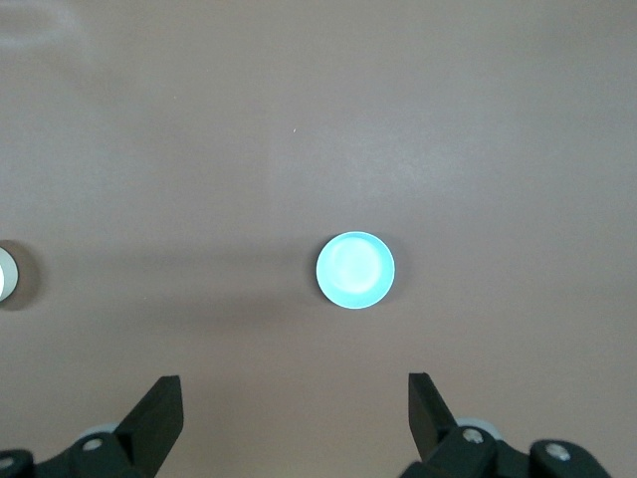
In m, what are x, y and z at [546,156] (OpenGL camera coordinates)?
(0.355, 0.131, -0.600)

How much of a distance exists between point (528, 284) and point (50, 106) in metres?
0.81

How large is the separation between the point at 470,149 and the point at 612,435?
54.1cm

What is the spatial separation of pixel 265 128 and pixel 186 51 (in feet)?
0.55

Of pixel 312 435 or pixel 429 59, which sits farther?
pixel 312 435

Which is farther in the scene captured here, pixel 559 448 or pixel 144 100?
pixel 144 100

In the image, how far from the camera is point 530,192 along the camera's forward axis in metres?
0.61

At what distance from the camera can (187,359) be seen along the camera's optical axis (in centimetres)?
63.1

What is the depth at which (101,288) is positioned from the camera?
62.0 centimetres

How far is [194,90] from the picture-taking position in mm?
591

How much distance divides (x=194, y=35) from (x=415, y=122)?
1.194 ft

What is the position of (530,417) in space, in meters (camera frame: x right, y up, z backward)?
(0.354, -0.299, -0.643)

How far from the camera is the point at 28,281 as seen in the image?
0.62 m

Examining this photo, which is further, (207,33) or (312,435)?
(312,435)

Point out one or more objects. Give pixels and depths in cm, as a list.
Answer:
- blue bowl (356, 270): 61.2 cm

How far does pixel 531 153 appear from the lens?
1.967 ft

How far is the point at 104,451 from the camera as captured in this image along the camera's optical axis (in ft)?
0.33

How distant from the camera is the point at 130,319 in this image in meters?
0.62
